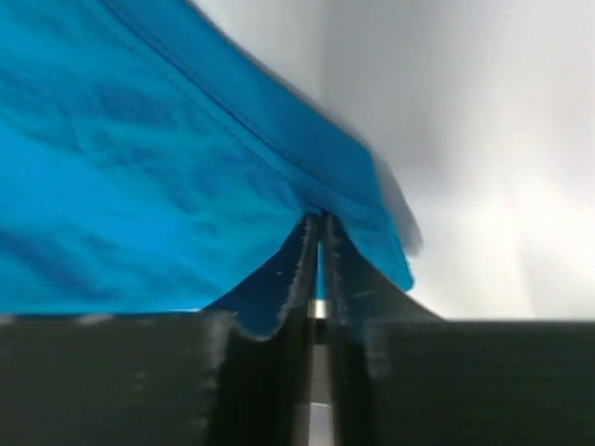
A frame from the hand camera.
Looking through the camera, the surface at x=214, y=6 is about 112 millimetres away.
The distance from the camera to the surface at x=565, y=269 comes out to 148 millimetres.
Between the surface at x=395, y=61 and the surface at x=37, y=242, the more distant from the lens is the surface at x=37, y=242.
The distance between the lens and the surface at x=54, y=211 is 197 millimetres.
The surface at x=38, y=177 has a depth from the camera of 186 millimetres.
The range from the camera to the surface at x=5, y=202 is 199 millimetres.
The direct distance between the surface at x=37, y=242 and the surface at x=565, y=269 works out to 214 millimetres.
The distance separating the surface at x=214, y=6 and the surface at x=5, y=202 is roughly 141 millimetres.
